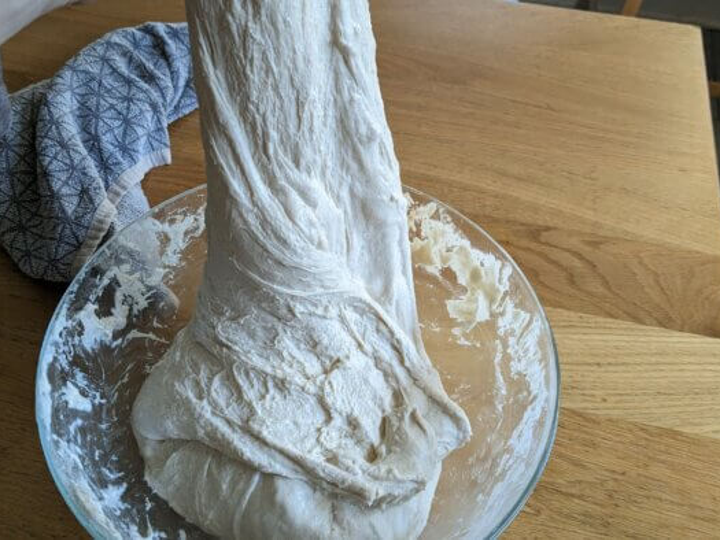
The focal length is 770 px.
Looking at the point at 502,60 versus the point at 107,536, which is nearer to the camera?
the point at 107,536

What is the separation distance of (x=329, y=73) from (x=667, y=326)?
0.34m

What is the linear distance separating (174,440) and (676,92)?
1.93 ft

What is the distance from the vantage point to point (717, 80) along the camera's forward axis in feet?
5.25

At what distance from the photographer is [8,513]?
459mm

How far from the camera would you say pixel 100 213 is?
56cm

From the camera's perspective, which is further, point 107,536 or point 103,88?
point 103,88

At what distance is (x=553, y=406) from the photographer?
43 centimetres

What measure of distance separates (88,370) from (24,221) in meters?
0.16

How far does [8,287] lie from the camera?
1.86 ft

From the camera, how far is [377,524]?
404 millimetres

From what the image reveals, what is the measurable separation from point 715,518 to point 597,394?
102 millimetres

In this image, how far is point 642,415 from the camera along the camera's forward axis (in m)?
0.53

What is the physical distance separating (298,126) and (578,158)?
1.25ft

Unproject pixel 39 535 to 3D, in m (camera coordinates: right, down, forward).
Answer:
(-0.19, 0.16, 0.45)

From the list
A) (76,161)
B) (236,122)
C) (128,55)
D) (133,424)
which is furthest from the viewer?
(128,55)

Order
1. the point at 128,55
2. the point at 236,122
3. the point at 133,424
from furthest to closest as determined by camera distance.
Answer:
the point at 128,55
the point at 133,424
the point at 236,122

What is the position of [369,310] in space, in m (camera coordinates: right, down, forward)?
(0.01, 0.02, 0.42)

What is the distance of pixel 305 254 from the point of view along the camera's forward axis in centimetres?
39

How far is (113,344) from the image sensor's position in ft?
1.61

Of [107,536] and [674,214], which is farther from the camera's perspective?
[674,214]

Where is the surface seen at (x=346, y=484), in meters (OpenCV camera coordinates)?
(-0.01, 0.11, 0.39)

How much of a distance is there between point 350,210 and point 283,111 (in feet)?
0.25
